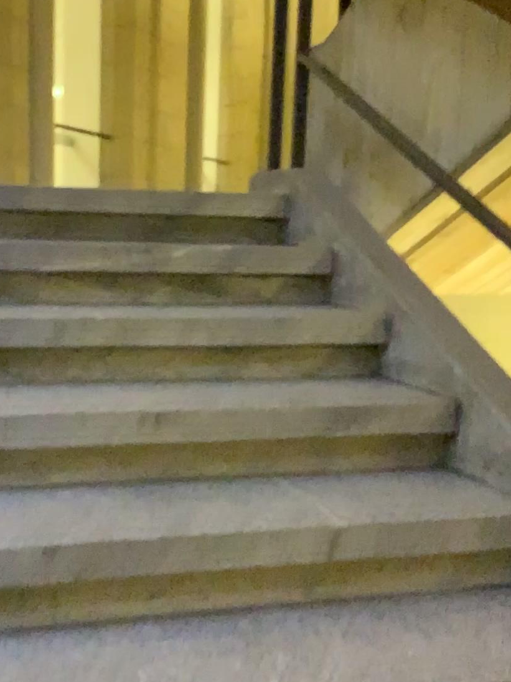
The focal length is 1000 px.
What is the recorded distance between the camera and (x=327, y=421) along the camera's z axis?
6.78 ft

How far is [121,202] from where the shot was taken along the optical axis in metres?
3.14

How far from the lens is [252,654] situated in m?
1.54

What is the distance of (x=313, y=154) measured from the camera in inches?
135

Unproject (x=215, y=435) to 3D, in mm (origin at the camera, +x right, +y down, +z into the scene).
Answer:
(-80, 187, 1981)

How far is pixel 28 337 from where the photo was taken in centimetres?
215

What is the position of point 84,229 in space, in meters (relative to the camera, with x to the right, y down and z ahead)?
(-0.49, -0.32, 2.85)

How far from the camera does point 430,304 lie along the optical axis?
8.05ft

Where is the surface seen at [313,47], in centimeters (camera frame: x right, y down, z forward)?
(19, -98, 343)

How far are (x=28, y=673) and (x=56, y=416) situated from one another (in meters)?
0.57

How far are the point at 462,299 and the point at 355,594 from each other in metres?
1.05

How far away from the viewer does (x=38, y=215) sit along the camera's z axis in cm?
289

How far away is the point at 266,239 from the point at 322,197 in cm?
32

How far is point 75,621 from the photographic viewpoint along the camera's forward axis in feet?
5.20

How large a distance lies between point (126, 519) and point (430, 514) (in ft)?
1.83

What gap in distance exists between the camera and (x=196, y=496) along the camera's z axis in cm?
187
